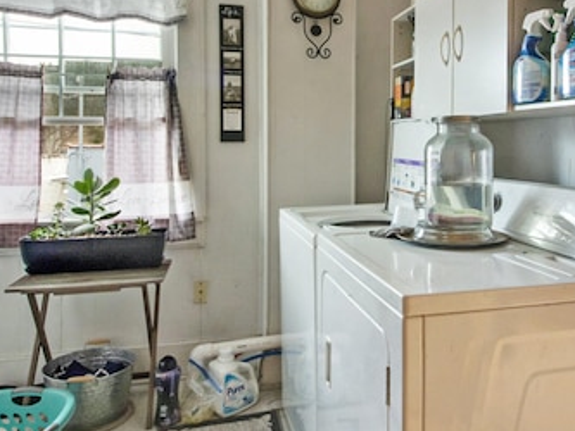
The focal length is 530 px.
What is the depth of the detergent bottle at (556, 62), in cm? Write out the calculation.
Edge pixels: (563, 13), (552, 101)
Physical size ≈ 23.0 cm
Size in pixels = √((563 - 552)² + (101 - 13)²) = 89 px
Distance from the camera = focal length · physical size / size in pixels = 530 · 23.0 / 89 = 137.0 cm
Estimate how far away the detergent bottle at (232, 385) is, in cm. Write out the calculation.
Edge pixels: (225, 346), (240, 413)
Physical size ≈ 30.7 cm
Size in pixels = √((240 - 225)² + (413 - 346)²) = 69 px
Distance from the camera = focal length · physical size / size in pixels = 530 · 30.7 / 69 = 235.8 cm
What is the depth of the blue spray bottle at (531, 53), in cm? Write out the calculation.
Edge pixels: (535, 10), (528, 104)
Physical size ≈ 25.8 cm
Size in pixels = √((535 - 528)² + (104 - 10)²) = 94 px
Distance from the camera = focal length · physical size / size in pixels = 530 · 25.8 / 94 = 145.5 cm
